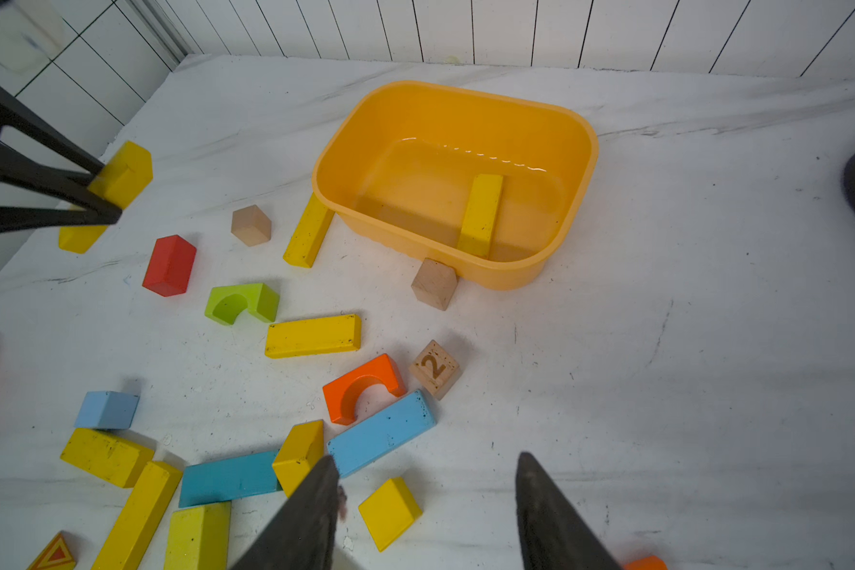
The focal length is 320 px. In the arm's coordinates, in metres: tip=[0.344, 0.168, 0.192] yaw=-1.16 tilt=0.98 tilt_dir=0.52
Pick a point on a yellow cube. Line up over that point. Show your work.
Yellow cube: at (389, 510)
Where the gripper would land: (464, 479)
Gap right in the image ≈ -0.051 m
Gap up in the image ≈ -0.018 m
Image right, in the arm's axes = (cos(yaw), sin(yaw)) = (cos(-1.16), sin(-1.16)) = (0.399, -0.917)
Image up, in the arm's axes = (-sin(yaw), cos(yaw)) = (0.917, 0.399)
Move = gap right × image right + gap up × image up = -0.051 × (0.399, -0.917) + (-0.018) × (0.917, 0.399) = (-0.037, 0.040) m
Target = tip + move = (0.344, 0.168) + (-0.037, 0.040) = (0.307, 0.208) m
Length of the move = √((-0.037)² + 0.040²) = 0.054 m
Lined up to begin with (within 0.02 m)? 0.054 ≥ 0.02, so no
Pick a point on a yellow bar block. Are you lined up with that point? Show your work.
Yellow bar block: at (120, 555)
Where the gripper would land: (464, 479)
Gap right in the image ≈ -0.278 m
Gap up in the image ≈ -0.051 m
Image right, in the arm's axes = (cos(yaw), sin(yaw)) = (cos(-1.16), sin(-1.16)) = (0.399, -0.917)
Image up, in the arm's axes = (-sin(yaw), cos(yaw)) = (0.917, 0.399)
Move = gap right × image right + gap up × image up = -0.278 × (0.399, -0.917) + (-0.051) × (0.917, 0.399) = (-0.158, 0.235) m
Target = tip + move = (0.344, 0.168) + (-0.158, 0.235) = (0.186, 0.403) m
Length of the move = √((-0.158)² + 0.235²) = 0.283 m
Lined up (within 0.02 m)? 0.283 ≥ 0.02, so no
